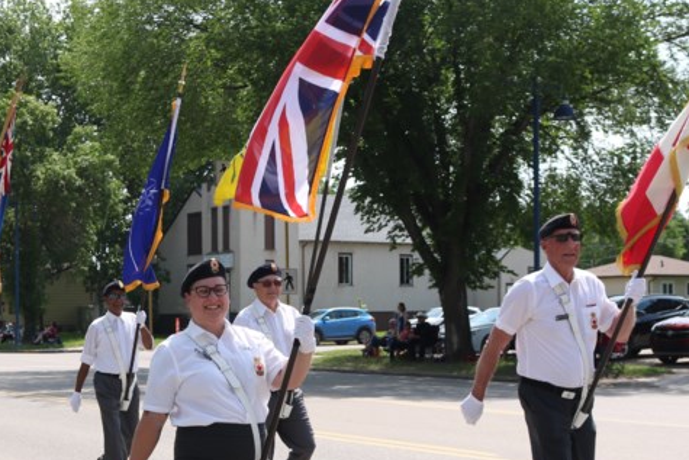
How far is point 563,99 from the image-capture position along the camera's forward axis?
1026 inches

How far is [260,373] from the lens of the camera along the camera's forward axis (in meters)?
4.90

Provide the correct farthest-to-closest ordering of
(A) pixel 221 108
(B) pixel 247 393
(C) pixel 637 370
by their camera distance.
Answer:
(A) pixel 221 108 → (C) pixel 637 370 → (B) pixel 247 393

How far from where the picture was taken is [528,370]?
6.20 m

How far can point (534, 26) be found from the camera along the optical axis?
24.8m

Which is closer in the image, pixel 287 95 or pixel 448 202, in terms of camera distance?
pixel 287 95

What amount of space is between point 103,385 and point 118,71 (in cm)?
2046

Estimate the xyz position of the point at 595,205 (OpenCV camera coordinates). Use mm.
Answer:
(6542, -631, 29492)

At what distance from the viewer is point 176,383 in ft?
15.5

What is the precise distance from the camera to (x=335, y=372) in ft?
89.8

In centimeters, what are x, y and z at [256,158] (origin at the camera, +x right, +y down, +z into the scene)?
(-50, -40, 610)

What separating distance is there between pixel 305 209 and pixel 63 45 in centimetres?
5295

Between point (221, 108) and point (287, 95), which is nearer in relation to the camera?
point (287, 95)

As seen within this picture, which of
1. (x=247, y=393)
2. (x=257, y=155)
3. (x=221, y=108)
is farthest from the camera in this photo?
(x=221, y=108)

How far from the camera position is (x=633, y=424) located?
14136mm

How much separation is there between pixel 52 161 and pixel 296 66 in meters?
40.9

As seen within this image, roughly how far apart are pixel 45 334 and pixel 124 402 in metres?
38.0

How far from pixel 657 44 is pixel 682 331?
274 inches

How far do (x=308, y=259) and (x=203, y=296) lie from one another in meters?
47.5

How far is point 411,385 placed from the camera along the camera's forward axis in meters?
22.8

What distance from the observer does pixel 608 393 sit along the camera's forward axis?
19.7m

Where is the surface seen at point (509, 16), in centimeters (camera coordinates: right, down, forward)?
(351, -457, 2405)

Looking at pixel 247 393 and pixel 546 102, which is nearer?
pixel 247 393
